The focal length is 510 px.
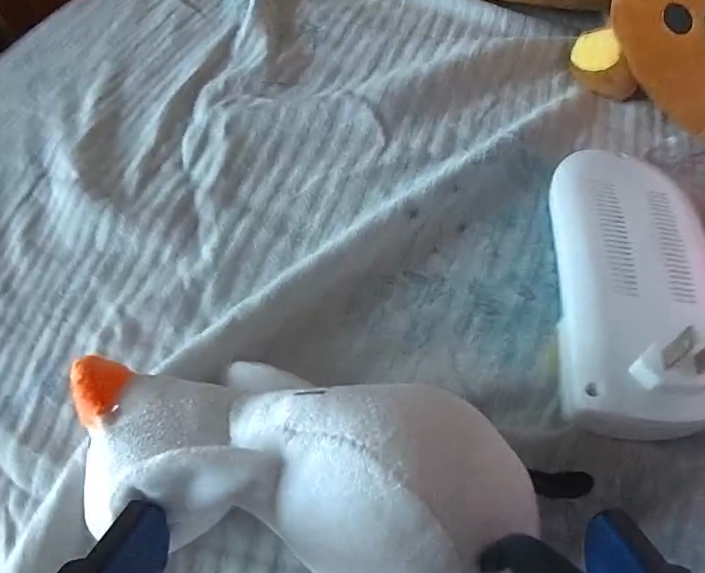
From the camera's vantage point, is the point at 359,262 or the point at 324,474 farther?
the point at 359,262

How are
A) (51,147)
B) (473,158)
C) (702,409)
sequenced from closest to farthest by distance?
1. (702,409)
2. (473,158)
3. (51,147)

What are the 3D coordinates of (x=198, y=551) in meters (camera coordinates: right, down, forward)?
(-0.048, 0.079, 0.134)

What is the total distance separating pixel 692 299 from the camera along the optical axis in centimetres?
14.2

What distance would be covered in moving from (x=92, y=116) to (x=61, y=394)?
15.1cm

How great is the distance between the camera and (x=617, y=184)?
171 mm

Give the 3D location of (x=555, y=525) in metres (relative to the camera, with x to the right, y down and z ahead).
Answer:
(0.063, 0.072, 0.135)

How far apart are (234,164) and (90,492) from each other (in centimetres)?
14.3

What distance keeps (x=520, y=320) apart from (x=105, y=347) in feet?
0.488

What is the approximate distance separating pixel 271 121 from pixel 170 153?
0.047 metres

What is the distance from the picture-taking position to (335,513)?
3.70 inches

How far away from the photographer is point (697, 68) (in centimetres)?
16.7

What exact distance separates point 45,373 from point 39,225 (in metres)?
0.075

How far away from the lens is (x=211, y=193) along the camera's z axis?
0.657 ft

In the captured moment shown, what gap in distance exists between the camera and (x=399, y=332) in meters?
0.169

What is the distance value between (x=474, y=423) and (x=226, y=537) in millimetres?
84

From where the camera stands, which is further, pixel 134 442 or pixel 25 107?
pixel 25 107

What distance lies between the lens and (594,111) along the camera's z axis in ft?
0.742

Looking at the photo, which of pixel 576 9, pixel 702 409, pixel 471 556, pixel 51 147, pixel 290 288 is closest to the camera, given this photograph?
pixel 471 556

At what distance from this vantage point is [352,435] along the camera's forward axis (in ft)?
0.326

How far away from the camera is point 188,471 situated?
0.102 metres

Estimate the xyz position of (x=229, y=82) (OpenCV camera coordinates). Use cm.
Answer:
(-6.1, -10.3, 23.5)

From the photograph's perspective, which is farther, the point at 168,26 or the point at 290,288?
the point at 168,26
